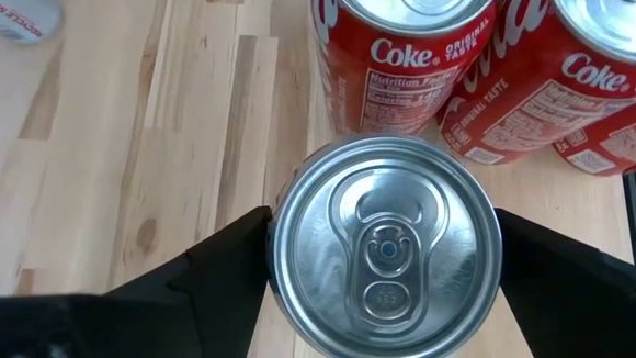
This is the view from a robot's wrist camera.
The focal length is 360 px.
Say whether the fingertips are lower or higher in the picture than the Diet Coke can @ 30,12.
Lower.

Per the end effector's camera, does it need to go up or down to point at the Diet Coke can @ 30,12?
Up.

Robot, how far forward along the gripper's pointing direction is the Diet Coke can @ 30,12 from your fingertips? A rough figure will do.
Approximately 288mm.

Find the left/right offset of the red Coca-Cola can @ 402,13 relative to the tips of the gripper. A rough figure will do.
Right 4mm.

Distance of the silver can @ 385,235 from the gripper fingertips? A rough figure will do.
Approximately 19mm.

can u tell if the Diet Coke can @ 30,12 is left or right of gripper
Left.

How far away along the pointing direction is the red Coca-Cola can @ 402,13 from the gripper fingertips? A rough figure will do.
Approximately 15mm.

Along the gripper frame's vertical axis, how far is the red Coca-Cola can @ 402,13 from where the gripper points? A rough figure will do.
Up 59mm.

